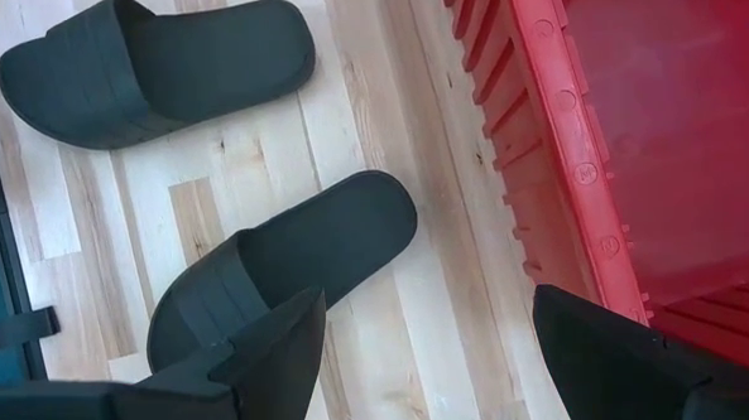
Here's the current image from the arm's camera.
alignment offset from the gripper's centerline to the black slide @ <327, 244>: left 63 mm / down 73 mm
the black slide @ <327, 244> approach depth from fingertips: 215 mm
